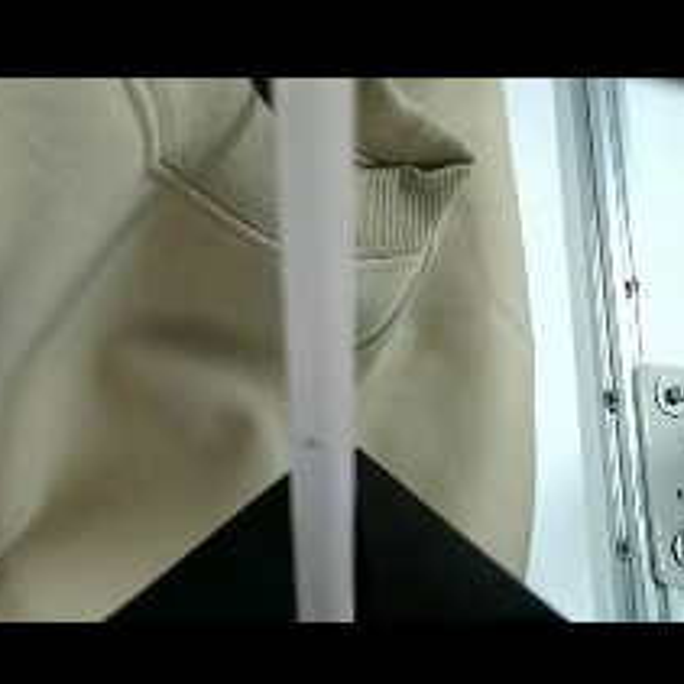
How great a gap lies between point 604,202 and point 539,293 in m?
0.066

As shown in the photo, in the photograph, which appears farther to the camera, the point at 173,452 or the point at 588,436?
the point at 588,436

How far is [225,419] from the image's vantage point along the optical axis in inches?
9.83

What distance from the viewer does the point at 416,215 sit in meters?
0.313

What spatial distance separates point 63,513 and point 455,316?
17.1cm

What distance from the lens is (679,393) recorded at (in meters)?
0.370

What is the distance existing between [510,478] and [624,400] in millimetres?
99

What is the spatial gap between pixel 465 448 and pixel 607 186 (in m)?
0.180

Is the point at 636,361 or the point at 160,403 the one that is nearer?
the point at 160,403

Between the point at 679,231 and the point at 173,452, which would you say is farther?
the point at 679,231

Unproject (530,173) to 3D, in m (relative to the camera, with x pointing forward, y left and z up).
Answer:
(0.385, -0.092, 0.082)

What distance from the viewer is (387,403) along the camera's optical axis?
0.309m

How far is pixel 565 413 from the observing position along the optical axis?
1.173 feet

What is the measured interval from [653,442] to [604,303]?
7.0 cm

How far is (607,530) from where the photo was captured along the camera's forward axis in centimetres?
35.0

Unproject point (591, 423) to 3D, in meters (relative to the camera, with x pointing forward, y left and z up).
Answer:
(0.361, -0.115, -0.037)

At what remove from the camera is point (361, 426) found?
0.305 meters

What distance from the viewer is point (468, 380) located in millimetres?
312

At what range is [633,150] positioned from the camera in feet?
1.353

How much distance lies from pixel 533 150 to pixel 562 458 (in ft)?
0.498

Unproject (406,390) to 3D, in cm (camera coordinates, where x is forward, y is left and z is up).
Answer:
(31.1, -2.6, -1.9)
